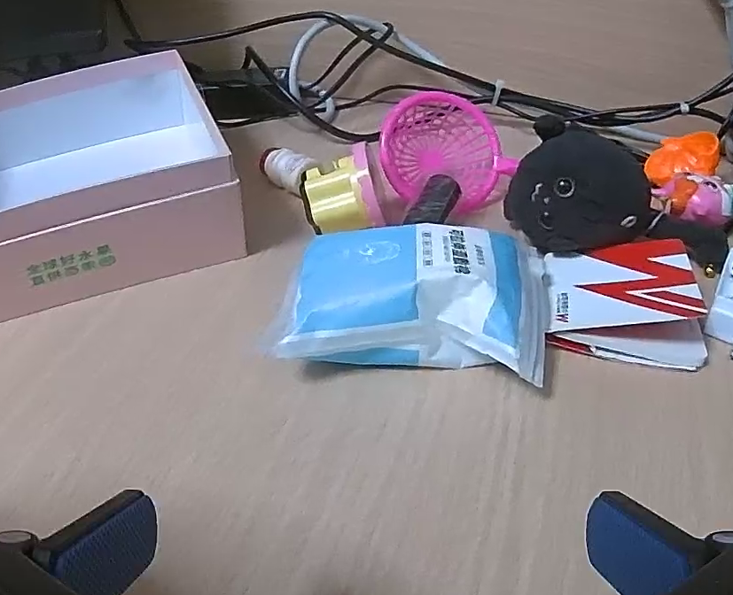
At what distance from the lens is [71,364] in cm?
28.9

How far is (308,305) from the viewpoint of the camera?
26.7 centimetres

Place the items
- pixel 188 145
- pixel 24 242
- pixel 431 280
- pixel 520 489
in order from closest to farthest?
pixel 520 489 → pixel 431 280 → pixel 24 242 → pixel 188 145

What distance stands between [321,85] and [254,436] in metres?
0.403

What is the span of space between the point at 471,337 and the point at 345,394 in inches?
2.23

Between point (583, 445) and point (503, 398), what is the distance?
40 mm

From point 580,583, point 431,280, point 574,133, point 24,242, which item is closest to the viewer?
point 580,583

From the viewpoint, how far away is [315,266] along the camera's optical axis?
28.0cm

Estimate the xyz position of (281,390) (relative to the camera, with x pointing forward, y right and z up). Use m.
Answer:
(0.274, -0.036, -0.039)

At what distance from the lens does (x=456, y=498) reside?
225 mm

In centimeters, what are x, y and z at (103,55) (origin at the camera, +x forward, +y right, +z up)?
(60.4, -26.6, 25.0)

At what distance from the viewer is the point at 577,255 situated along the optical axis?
0.325 m

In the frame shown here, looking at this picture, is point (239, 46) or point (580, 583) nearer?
point (580, 583)

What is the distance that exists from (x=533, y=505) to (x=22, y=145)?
0.436 meters

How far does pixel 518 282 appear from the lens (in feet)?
0.913

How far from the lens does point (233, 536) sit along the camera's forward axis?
21.3 centimetres

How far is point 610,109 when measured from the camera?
1.689 ft

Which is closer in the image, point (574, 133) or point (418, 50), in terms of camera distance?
point (574, 133)

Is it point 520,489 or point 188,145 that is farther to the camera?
point 188,145

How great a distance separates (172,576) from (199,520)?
0.025 m

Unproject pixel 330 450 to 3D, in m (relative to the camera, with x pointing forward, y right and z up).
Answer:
(0.245, -0.014, -0.058)

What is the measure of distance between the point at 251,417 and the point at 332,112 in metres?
0.348

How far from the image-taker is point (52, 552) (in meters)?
0.084
